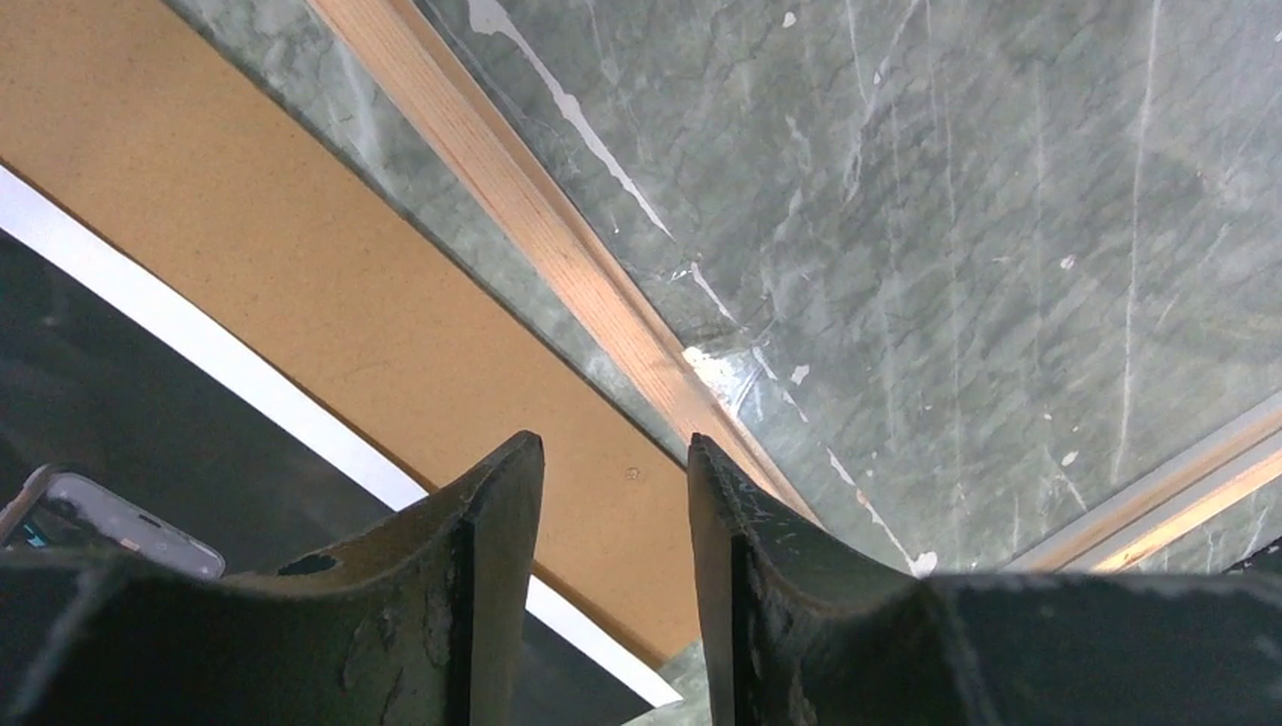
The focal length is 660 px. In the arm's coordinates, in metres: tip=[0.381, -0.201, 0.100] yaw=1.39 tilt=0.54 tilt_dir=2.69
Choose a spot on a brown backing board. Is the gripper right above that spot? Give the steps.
Brown backing board: at (144, 135)
Spot straight below the gripper: (583, 329)
Gap right in the image ~ -0.123 m
Gap up in the image ~ 0.064 m
Image right, in the arm's axes = (cos(yaw), sin(yaw)) = (cos(1.39), sin(1.39)) = (0.180, 0.984)
Image up, in the arm's axes = (-sin(yaw), cos(yaw)) = (-0.984, 0.180)
Move = gap right * image right + gap up * image up = -0.123 * (0.180, 0.984) + 0.064 * (-0.984, 0.180) = (-0.085, -0.110) m
Target = tip + move = (0.381, -0.201) + (-0.085, -0.110) = (0.296, -0.311) m
Length of the move = sqrt((-0.085)**2 + (-0.110)**2) = 0.139 m
Lined up (within 0.02 m)? 0.139 >= 0.02, so no
